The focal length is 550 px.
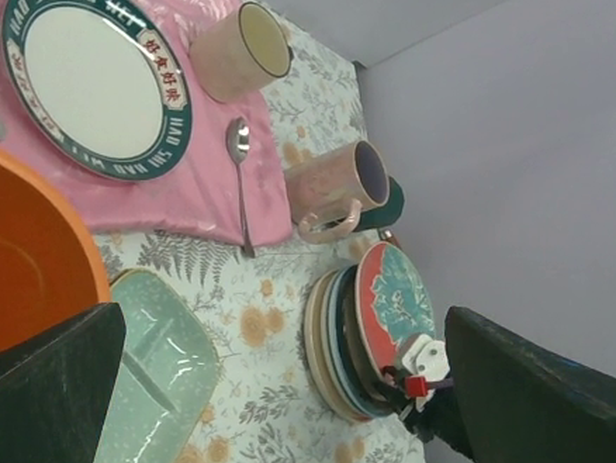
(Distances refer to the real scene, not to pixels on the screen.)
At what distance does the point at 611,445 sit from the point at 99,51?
1.777 ft

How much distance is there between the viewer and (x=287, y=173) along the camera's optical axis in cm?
72.4

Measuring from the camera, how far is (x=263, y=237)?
65.6 cm

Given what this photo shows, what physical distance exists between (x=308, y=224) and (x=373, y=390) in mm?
218

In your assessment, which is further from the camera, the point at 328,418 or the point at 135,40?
the point at 328,418

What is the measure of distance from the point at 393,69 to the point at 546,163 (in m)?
0.336

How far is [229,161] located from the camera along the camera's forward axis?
0.646 m

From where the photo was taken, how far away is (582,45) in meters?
0.849

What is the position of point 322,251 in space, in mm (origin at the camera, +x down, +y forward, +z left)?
(28, 770, -20)

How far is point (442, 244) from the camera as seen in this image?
933 millimetres

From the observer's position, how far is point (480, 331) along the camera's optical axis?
4.90 inches

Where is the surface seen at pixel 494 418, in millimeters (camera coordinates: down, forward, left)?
(39, 114, -39)

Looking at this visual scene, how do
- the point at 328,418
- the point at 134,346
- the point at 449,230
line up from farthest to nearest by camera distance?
the point at 449,230 > the point at 328,418 > the point at 134,346

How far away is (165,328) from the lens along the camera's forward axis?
1.562 ft

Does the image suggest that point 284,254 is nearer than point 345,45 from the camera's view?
Yes

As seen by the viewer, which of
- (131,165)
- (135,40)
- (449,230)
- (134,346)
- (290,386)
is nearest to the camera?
(134,346)

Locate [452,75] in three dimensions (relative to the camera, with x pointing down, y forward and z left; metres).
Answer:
(-0.268, 0.965, -0.247)

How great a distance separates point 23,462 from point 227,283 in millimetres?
504

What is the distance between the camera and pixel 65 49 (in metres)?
0.485

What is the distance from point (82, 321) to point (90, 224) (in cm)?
35.8

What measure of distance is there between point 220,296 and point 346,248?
0.290m

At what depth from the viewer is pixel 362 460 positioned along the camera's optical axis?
28.29 inches

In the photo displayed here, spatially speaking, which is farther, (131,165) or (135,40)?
(135,40)
